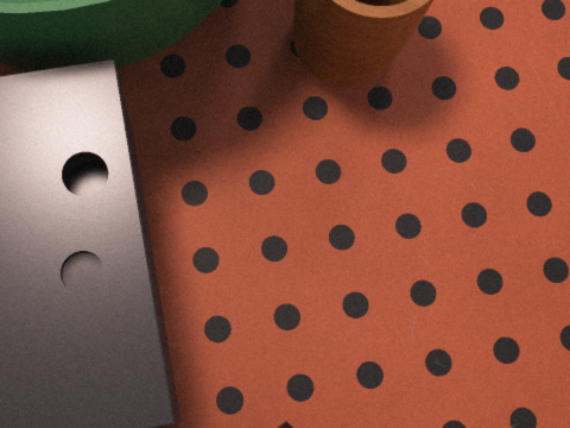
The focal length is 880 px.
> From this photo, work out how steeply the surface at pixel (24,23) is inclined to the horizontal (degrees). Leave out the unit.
86
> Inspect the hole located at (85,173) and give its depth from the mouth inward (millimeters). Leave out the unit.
14
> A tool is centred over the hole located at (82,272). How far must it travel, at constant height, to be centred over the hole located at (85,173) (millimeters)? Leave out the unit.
30
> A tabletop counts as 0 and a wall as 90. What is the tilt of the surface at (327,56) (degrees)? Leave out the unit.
87
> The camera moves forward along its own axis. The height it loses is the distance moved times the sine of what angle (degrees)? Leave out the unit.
76
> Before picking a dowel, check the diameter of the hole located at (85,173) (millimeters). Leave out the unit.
14
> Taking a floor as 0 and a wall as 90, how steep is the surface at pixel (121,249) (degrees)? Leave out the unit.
0
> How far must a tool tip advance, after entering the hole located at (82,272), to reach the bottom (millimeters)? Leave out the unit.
4
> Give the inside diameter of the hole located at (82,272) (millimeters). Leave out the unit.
13
